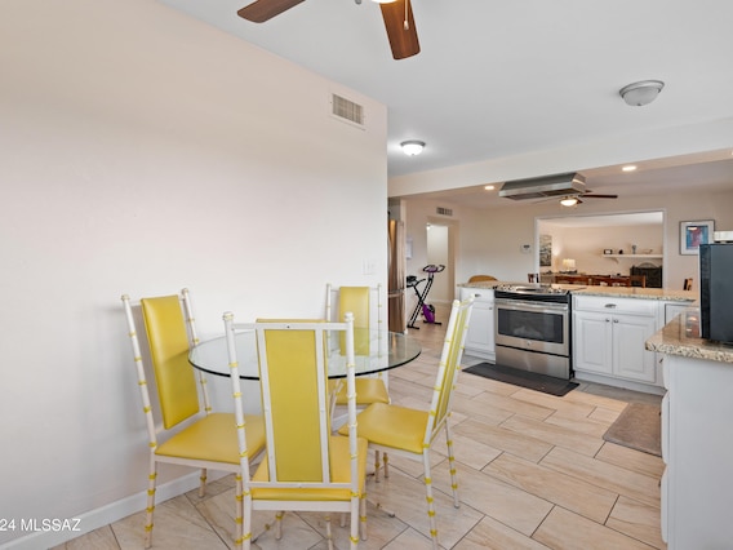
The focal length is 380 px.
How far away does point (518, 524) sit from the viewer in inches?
70.2

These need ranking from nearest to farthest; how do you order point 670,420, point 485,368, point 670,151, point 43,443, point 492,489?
point 670,420
point 43,443
point 492,489
point 670,151
point 485,368

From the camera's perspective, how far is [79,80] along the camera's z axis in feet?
5.76

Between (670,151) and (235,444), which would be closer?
(235,444)

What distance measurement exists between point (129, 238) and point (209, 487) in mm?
1404

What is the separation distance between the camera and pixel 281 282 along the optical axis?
2.52m

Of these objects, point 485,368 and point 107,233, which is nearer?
point 107,233

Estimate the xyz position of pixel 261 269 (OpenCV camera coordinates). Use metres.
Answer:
(-0.65, -0.04, 2.41)

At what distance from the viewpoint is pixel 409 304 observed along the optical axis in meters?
7.62

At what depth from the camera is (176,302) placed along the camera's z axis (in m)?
1.95

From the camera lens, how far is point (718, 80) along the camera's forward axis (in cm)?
251

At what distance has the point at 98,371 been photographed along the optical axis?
5.96 ft

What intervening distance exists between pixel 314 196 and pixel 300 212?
0.56ft

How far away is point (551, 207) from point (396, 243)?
4199 millimetres

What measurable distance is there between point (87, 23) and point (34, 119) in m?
0.51

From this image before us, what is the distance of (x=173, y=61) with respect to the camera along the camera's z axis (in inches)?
79.8

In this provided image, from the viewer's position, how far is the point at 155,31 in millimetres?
1963

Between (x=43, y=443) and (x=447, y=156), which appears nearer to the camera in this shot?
(x=43, y=443)

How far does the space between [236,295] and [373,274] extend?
3.85ft

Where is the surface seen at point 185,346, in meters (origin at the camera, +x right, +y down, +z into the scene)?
(-0.90, 0.36, 1.93)

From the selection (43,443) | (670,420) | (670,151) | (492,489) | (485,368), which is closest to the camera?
(670,420)

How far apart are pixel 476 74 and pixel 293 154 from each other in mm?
1357

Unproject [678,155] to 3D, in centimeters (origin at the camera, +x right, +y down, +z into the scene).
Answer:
(281, -107, 331)
